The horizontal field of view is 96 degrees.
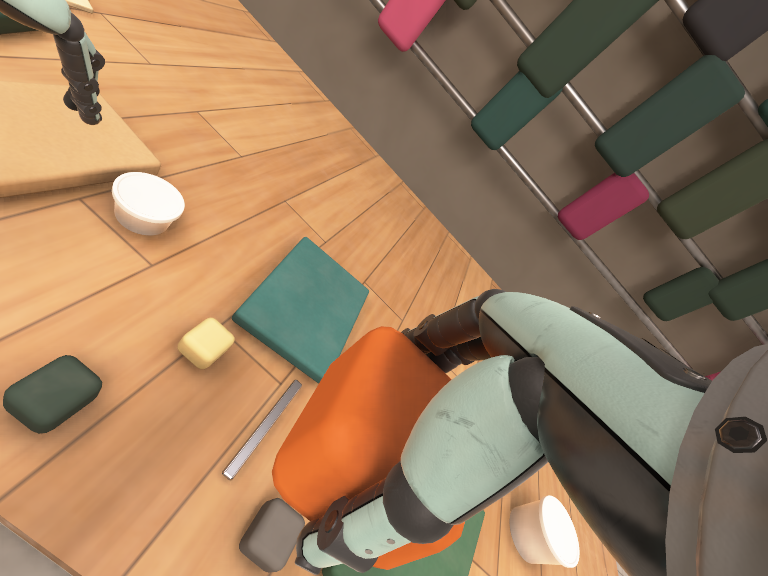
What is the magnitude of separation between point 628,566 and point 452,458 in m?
0.031

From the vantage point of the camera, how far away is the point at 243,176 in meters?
0.794

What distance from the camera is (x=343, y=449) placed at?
9.8cm

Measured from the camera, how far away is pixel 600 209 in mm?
1673

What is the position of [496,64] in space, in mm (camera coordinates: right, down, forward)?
(569, -1130, 1748)

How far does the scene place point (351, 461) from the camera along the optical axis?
0.097m

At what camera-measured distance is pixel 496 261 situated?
224.8cm

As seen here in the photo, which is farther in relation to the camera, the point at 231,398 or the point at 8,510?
the point at 231,398

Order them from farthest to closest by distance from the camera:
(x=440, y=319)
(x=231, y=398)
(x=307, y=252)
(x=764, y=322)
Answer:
(x=764, y=322), (x=307, y=252), (x=231, y=398), (x=440, y=319)

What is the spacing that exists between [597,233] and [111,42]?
2187 mm

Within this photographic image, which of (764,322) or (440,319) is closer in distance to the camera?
(440,319)

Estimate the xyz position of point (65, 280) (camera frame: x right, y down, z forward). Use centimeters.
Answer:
(-42.3, -1.0, 45.9)

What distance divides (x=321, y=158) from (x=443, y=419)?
1101 millimetres

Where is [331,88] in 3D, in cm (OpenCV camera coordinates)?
(-31.5, -119.7, 207.4)

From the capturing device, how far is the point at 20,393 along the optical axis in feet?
1.120

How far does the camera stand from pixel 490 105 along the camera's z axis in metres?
1.624

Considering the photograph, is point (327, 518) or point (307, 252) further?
point (307, 252)

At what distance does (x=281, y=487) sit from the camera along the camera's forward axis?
111mm

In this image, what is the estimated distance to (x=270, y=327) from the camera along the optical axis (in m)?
0.592

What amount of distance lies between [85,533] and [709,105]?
2.107 metres

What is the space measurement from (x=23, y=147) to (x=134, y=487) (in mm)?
481

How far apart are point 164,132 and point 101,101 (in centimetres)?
11.3

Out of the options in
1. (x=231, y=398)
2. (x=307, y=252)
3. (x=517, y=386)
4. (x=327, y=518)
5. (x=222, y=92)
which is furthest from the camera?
(x=222, y=92)
